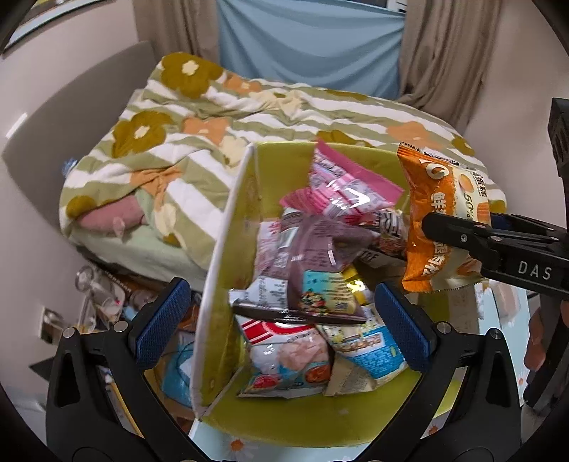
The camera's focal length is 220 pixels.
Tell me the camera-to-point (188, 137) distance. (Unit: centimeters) I'd estimate 67.3 cm.
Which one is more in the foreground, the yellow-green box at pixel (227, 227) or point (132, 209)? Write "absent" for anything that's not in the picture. The yellow-green box at pixel (227, 227) is closer to the camera.
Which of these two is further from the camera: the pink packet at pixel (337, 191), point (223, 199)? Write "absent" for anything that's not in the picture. Point (223, 199), I'd say.
